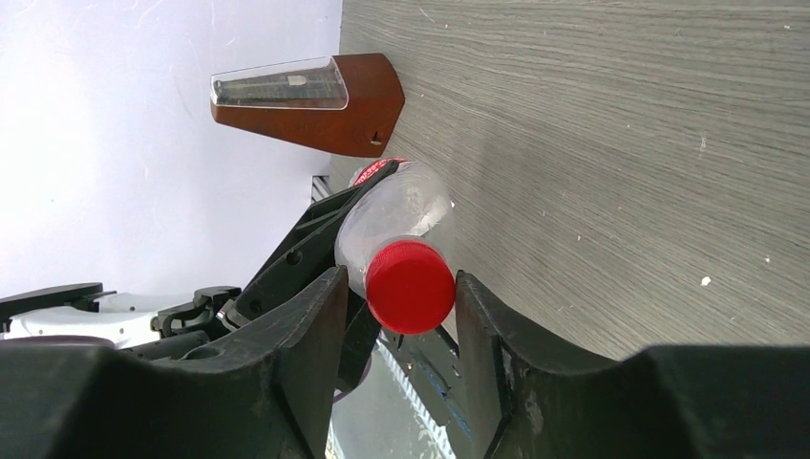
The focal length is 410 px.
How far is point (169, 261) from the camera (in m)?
0.748
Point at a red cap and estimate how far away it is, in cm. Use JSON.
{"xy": [409, 276], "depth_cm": 13.7}
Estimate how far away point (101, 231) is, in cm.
67.3
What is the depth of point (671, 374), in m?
0.032
